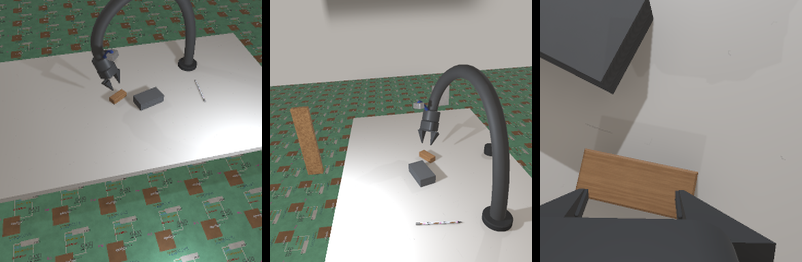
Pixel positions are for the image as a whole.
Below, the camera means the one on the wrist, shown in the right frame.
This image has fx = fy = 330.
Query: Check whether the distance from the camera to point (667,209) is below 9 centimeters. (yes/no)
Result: no
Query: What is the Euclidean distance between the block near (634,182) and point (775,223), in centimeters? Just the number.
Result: 9.7
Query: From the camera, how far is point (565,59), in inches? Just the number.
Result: 8.2
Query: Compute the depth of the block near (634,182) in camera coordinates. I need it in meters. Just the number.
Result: 0.207
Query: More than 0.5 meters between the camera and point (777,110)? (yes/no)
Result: no
